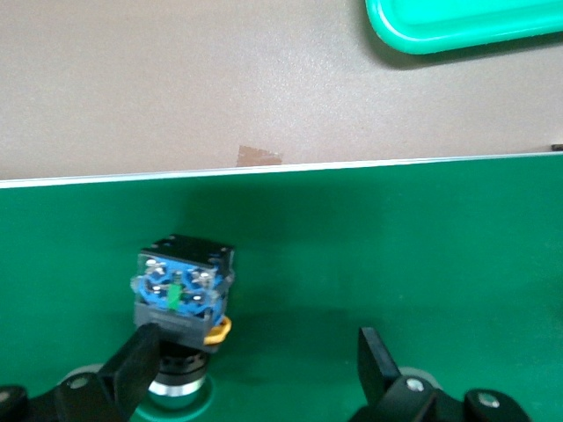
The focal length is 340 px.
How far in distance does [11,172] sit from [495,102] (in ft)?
1.062

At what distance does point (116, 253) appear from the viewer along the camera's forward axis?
0.164m

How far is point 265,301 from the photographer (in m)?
0.166

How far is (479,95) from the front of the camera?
0.690 feet

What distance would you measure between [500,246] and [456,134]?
0.089 m

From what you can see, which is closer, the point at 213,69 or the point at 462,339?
the point at 462,339

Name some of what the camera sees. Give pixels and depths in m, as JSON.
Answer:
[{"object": "green-capped button", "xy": [182, 301], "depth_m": 0.145}]

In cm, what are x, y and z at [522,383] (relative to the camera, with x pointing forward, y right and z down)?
(16.8, 11.9, 8.6)

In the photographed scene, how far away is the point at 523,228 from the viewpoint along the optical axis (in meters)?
0.154

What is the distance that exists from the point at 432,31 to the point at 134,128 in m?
0.191

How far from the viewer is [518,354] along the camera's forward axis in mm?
166

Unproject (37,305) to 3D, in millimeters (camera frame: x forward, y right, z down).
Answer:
(171, -125, 47)

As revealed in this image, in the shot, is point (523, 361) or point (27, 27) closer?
point (523, 361)

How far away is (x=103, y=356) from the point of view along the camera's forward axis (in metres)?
0.175

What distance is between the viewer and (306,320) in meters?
0.167

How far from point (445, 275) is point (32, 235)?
0.200 m

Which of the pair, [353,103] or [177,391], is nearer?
[177,391]

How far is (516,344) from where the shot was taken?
0.165m
